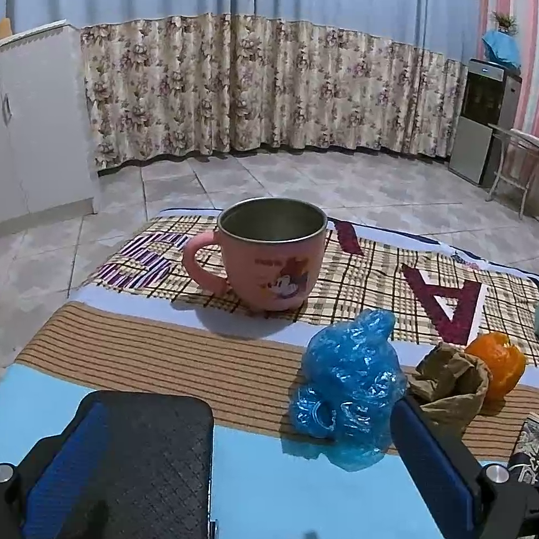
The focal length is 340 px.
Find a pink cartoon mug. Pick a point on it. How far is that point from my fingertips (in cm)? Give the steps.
Where the fingertips would meet: at (247, 395), depth ≈ 13.1 cm
Pink cartoon mug: at (271, 256), depth ≈ 21.9 cm
Ahead = object depth - fingertip depth = 21.9 - 13.1 = 8.8 cm
Right of the fingertips ≈ 1.5 cm
Down from the fingertips ≈ -6.7 cm
Total distance = √(ahead² + right² + down²) = √(8.8² + 1.5² + (-6.7)²) = 11.2 cm
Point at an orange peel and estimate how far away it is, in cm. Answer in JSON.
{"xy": [496, 364], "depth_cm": 18.1}
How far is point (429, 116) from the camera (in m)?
2.17
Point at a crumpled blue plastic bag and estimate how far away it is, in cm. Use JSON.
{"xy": [346, 387], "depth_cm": 17.1}
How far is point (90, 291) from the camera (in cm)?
27.4
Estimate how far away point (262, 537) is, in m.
0.14
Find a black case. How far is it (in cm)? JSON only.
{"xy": [149, 520], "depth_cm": 13.2}
